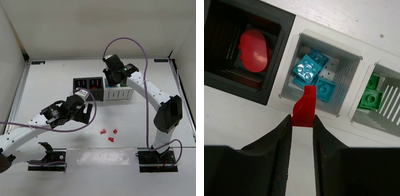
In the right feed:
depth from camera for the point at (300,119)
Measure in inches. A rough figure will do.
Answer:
5 inches.
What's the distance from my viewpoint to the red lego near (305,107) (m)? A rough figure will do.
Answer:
0.13 meters.
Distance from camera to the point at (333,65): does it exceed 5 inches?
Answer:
Yes.
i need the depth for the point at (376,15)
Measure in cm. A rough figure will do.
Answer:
29 centimeters.
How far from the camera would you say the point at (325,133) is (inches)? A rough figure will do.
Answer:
4 inches.
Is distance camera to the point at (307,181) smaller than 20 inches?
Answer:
Yes.
